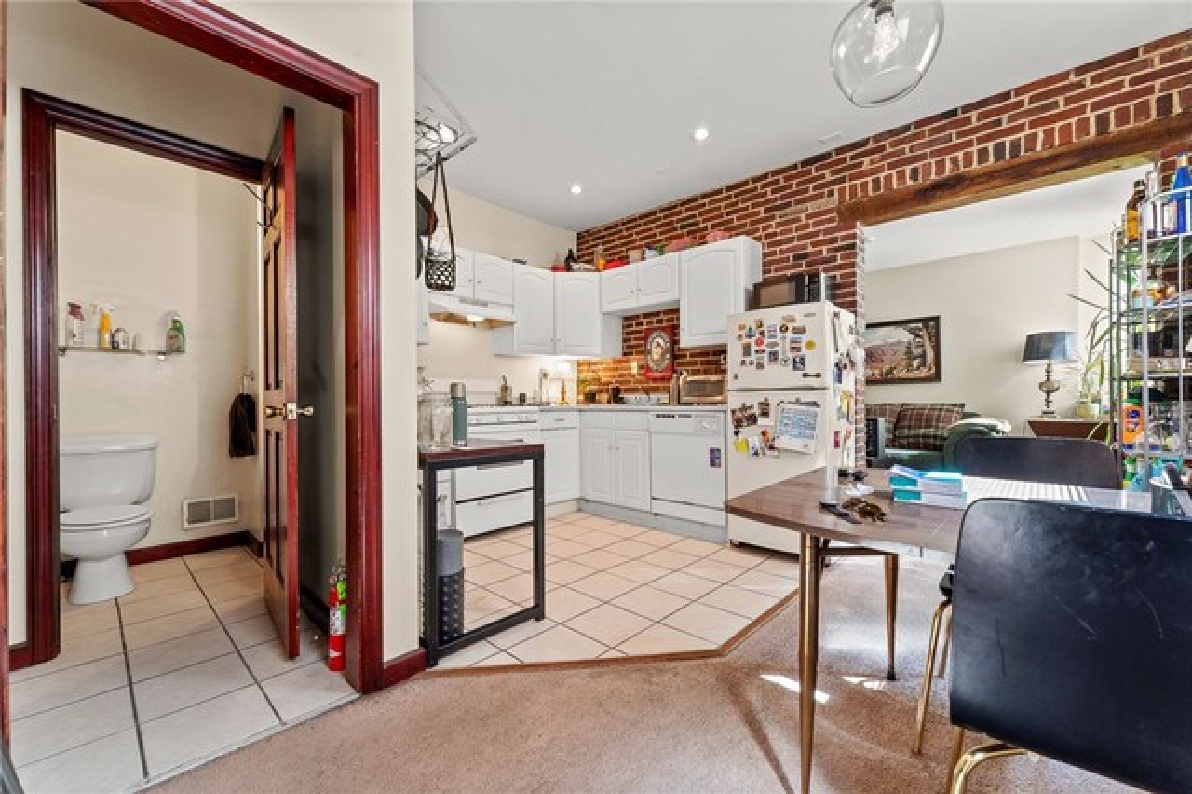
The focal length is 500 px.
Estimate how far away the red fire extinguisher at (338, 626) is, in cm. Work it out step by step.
Endpoints: (338, 566), (336, 672)
True span ≈ 37.8 cm
Span in pixels = √((338 − 336)² + (672 − 566)²) = 106 px
Depth = focal length × true span / span in pixels = 500 × 37.8 / 106 = 178.3 cm
